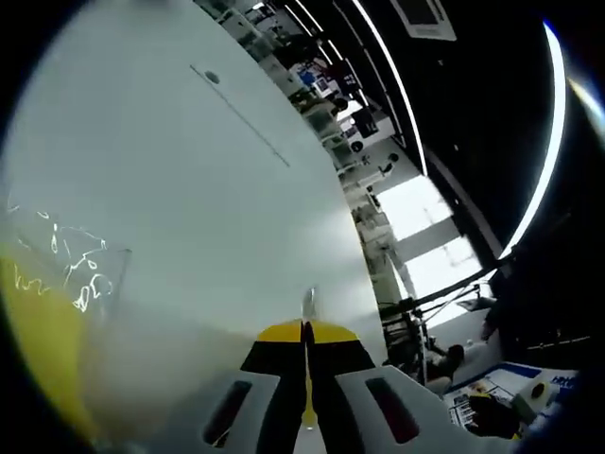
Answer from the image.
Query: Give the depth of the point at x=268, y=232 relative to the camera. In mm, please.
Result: 241
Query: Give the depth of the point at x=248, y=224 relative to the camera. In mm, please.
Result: 211
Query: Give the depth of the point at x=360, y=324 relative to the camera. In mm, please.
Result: 386
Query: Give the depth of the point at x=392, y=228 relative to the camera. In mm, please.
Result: 4903
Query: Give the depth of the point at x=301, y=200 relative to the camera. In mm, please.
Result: 382
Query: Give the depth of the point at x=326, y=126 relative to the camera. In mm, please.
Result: 2307
